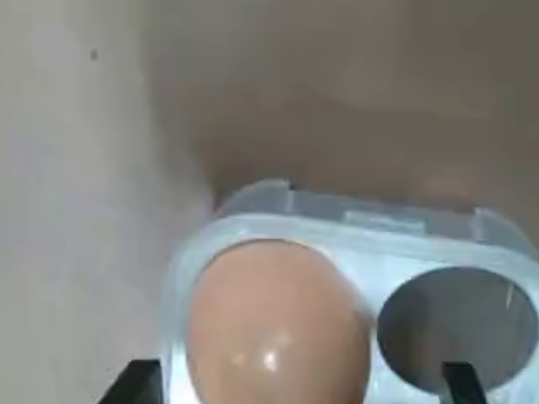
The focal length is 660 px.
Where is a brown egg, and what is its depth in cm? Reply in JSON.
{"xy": [277, 324], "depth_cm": 13.5}
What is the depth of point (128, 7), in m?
0.176
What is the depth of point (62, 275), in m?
0.202
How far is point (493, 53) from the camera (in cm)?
17.4
